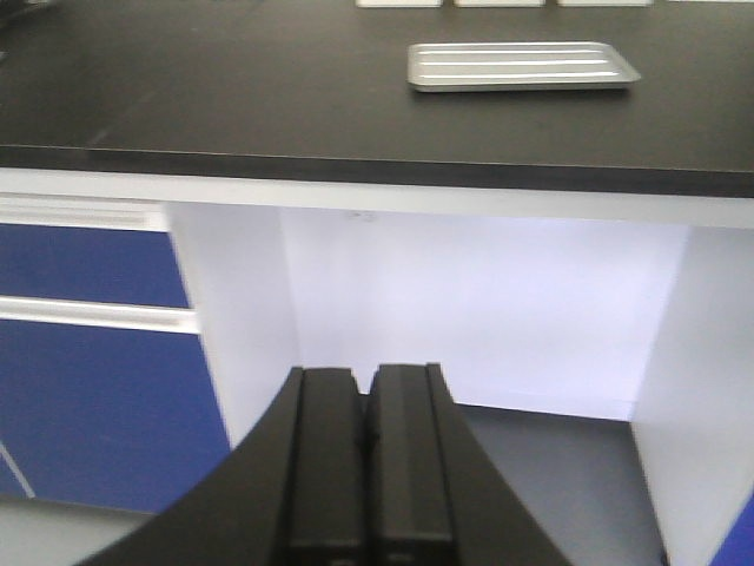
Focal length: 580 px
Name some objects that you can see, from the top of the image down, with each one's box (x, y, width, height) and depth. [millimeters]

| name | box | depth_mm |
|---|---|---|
| silver metal tray | [408, 41, 233, 51] | 645 |
| blue drawer cabinet | [0, 224, 188, 84] | 666 |
| blue drawer cabinet | [0, 321, 230, 190] | 828 |

